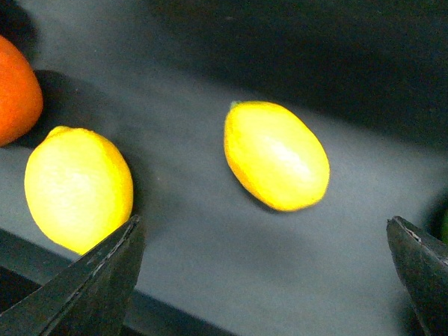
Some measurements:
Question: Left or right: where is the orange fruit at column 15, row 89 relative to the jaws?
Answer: I'm going with left.

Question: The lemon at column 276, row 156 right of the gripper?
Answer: Yes.

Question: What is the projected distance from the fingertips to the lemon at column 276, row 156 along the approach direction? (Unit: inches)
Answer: The lemon at column 276, row 156 is 3.5 in ahead.

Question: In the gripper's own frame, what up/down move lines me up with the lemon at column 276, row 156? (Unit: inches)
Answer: The gripper should go 0.9 in down.

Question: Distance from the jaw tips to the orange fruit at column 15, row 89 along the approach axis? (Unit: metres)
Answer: 0.141 m ahead.

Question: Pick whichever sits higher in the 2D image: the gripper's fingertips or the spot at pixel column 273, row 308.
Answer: In the 2D image, the gripper's fingertips appear higher than the spot at pixel column 273, row 308.

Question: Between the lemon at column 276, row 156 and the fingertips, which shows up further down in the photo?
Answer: The fingertips are further down in the photo.

